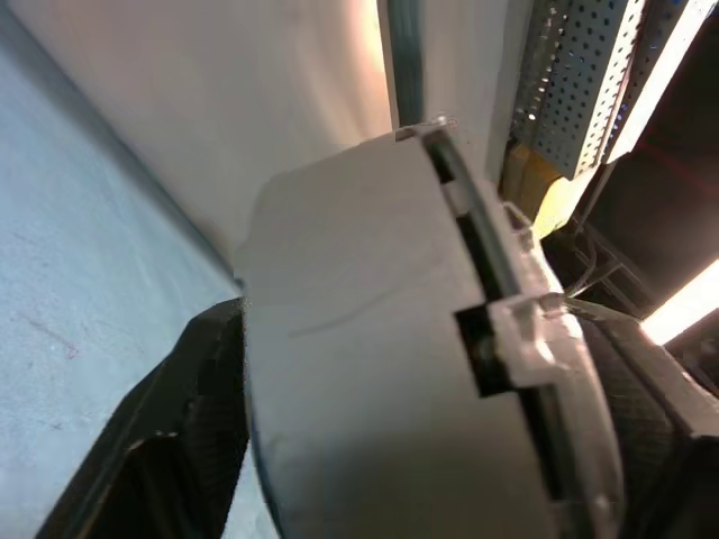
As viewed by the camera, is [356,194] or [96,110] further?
[96,110]

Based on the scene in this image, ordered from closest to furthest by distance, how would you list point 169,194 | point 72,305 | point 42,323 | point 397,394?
point 397,394, point 42,323, point 72,305, point 169,194

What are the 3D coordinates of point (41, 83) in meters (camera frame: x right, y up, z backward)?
(-0.293, 0.176, -0.402)

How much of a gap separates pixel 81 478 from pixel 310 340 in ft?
0.121

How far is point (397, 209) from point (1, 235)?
237mm

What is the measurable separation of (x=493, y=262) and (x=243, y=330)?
4.8 cm

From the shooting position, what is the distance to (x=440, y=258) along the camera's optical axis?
0.222 ft

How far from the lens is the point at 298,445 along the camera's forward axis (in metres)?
0.061

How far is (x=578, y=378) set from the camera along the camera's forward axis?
6.2cm

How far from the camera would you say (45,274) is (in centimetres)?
23.6

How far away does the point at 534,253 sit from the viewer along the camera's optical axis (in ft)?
0.228

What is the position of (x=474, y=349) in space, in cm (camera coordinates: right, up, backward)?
(1.6, -1.1, -6.3)

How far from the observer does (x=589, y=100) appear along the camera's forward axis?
0.763 metres

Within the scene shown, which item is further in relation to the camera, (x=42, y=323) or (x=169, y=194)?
(x=169, y=194)

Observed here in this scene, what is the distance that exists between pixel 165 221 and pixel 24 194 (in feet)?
1.030

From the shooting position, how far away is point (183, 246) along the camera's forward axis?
0.587 meters

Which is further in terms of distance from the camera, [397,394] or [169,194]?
[169,194]

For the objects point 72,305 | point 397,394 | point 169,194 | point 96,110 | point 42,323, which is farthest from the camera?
point 169,194

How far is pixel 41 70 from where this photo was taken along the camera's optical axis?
0.426 meters

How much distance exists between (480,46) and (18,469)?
2.828ft

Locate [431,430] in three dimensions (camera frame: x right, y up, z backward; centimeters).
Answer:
(1.0, -2.2, -6.1)

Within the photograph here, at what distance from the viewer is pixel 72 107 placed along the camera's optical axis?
17.98 inches

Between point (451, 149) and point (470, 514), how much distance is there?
57 mm
